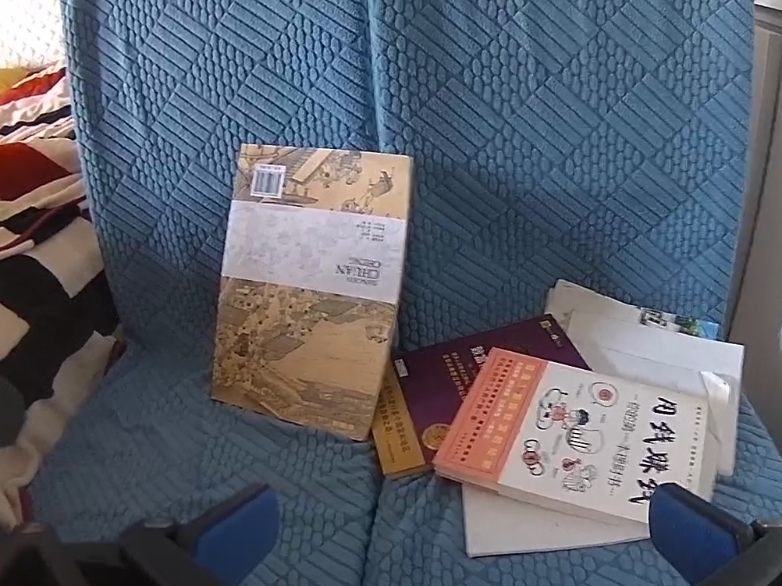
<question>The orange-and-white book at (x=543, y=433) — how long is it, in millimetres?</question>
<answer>Best guess, 224 millimetres.</answer>
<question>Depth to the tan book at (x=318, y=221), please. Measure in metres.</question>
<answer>I'd say 0.511 metres.</answer>
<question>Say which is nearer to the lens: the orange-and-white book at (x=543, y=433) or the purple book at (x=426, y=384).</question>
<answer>That's the orange-and-white book.</answer>
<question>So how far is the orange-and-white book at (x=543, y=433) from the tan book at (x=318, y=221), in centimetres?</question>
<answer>Around 27.5 centimetres, point to point.</answer>
